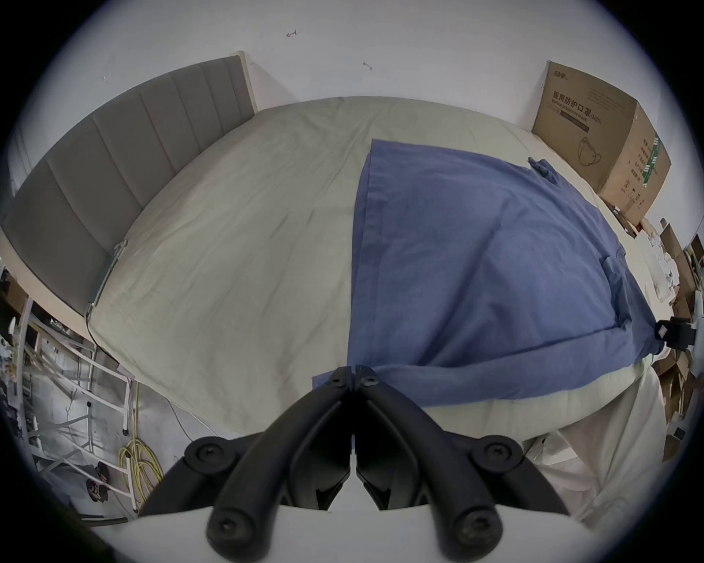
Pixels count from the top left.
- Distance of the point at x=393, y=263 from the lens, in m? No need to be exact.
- 0.20 m
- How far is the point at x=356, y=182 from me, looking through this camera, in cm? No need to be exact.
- 28 cm
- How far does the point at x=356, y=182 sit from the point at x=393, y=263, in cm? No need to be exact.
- 15 cm
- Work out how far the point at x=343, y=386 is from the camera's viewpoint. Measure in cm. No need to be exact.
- 9 cm
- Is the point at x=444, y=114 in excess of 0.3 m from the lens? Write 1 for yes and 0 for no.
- 1
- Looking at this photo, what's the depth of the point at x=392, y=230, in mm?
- 227 mm
